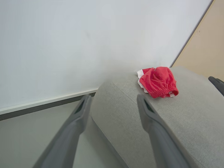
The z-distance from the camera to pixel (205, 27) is 48.2 in.
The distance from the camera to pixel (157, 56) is 46.4 in.
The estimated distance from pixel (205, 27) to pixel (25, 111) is 69.6 in.
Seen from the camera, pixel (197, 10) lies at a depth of 45.4 in.
